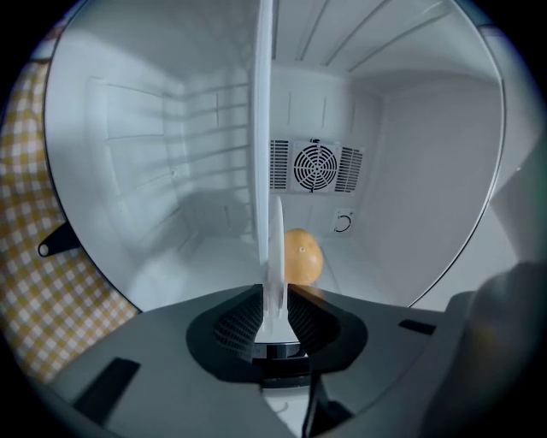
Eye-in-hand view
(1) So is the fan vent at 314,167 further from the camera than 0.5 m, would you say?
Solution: No
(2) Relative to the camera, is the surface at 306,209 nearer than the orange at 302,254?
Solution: No
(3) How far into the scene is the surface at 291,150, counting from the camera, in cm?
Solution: About 20.7 cm
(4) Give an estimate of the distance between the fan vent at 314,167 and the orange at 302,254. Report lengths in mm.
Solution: About 163 mm
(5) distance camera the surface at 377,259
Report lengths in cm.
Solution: About 21.5 cm
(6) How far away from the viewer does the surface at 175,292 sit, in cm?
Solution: About 17.3 cm
